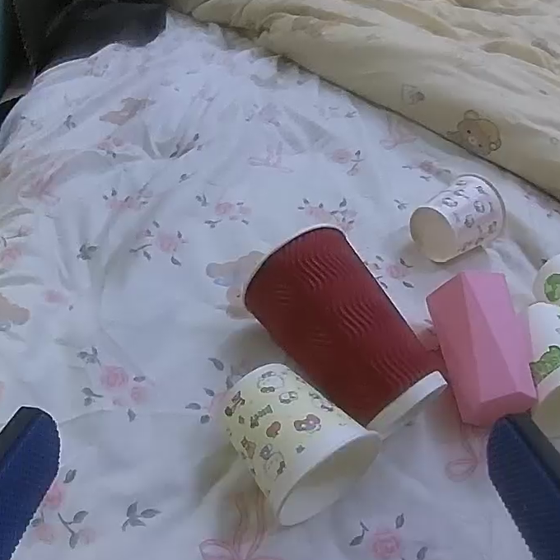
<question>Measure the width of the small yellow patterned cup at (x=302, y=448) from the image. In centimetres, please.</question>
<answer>5.5 cm</answer>
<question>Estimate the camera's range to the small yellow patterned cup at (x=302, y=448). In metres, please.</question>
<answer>0.235 m</answer>
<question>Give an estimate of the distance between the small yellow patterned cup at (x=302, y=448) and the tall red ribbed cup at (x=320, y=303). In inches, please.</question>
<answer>4.0 in</answer>
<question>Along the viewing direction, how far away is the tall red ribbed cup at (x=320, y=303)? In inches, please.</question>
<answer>12.3 in</answer>
